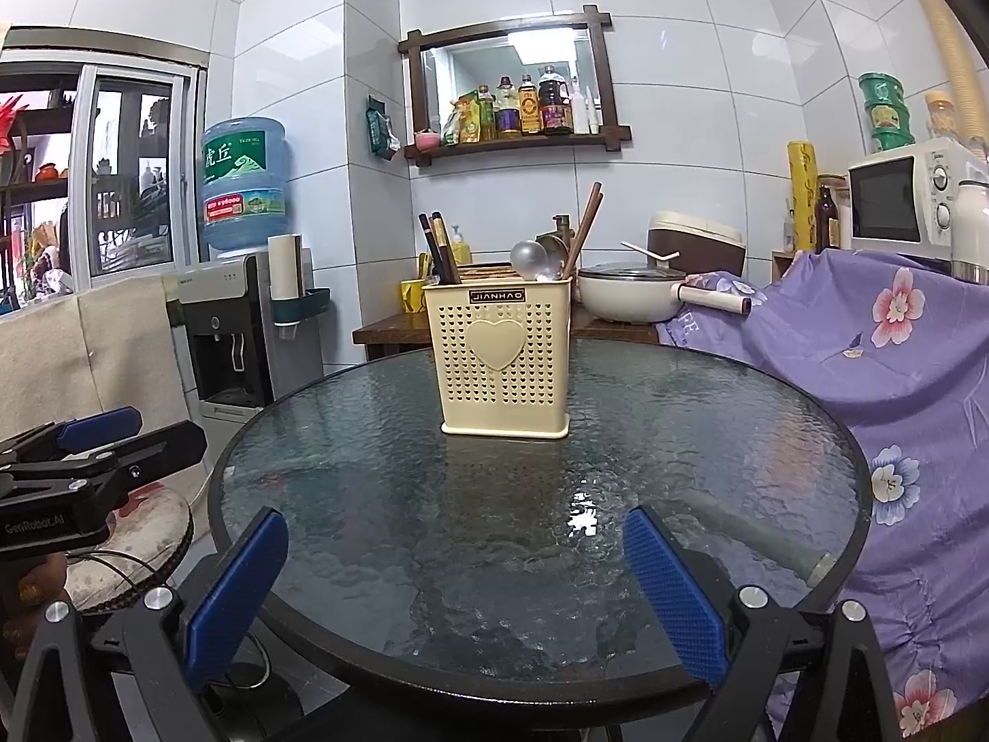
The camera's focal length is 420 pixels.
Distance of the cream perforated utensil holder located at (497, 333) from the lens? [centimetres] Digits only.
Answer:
39.8
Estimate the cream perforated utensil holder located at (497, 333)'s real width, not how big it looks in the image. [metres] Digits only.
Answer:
0.133
